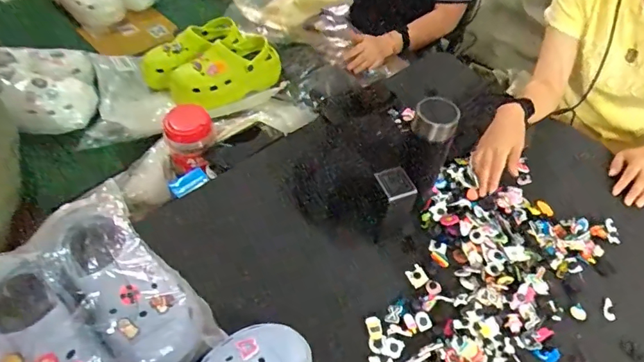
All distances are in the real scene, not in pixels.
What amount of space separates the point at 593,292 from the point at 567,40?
489 millimetres

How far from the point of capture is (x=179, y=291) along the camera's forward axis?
0.57 metres

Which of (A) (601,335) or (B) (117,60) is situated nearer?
(A) (601,335)

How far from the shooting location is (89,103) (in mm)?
895

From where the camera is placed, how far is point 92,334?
1.632ft

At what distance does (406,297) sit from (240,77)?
569mm

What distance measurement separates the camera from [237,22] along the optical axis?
3.616 ft

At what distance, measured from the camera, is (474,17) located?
57.59 inches

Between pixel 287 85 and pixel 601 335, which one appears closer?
pixel 601 335

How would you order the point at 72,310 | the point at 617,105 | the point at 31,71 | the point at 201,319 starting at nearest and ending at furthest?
the point at 72,310, the point at 201,319, the point at 31,71, the point at 617,105

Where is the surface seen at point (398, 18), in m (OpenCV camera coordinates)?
(0.229, -0.488, 1.348)

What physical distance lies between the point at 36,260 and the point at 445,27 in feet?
3.60

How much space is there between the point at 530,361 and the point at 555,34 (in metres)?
0.63

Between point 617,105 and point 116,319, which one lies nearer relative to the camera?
point 116,319

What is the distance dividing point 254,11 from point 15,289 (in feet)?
2.53

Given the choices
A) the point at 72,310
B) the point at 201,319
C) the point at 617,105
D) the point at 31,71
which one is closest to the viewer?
the point at 72,310

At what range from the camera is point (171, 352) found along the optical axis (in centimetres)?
50.8

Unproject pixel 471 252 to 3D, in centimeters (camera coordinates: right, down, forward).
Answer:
(23.2, 11.1, 69.6)

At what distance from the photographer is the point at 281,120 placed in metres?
0.98

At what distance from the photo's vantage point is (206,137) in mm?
796

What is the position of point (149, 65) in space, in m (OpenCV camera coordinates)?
(-0.362, -0.242, 0.939)

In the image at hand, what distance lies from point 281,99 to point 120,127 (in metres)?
0.35

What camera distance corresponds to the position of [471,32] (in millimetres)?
1507
